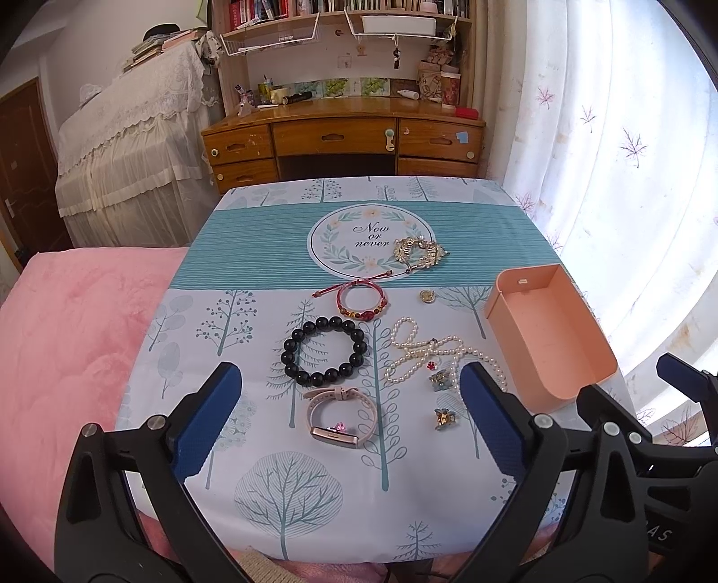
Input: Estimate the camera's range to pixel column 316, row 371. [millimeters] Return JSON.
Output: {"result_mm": 281}
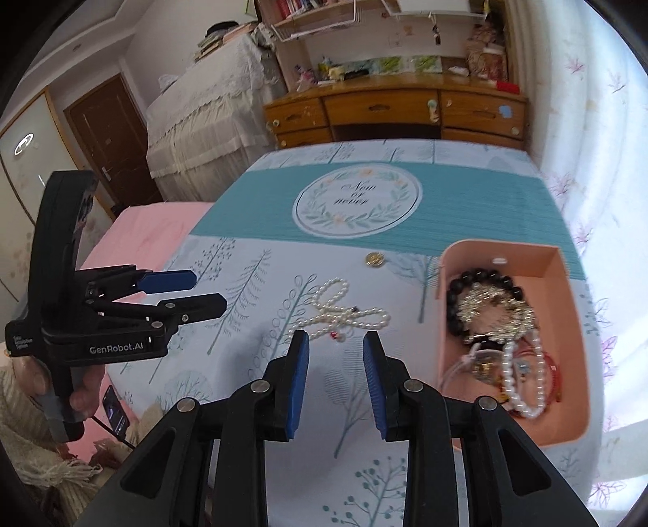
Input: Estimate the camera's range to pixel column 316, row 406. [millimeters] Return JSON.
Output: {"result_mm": 195}
